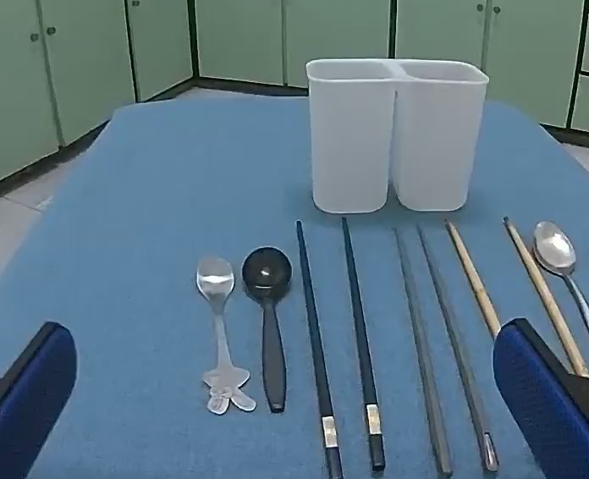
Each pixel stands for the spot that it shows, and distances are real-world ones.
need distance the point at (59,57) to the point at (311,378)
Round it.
160 cm
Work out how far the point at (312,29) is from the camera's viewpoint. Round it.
195 cm
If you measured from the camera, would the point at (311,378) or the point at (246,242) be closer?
the point at (311,378)
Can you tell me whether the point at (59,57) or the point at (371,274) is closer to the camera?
the point at (371,274)
